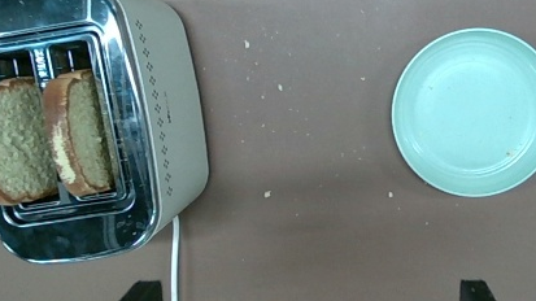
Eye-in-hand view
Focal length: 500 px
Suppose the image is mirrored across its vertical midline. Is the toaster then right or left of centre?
Right.
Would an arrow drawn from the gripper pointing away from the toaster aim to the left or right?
Right.
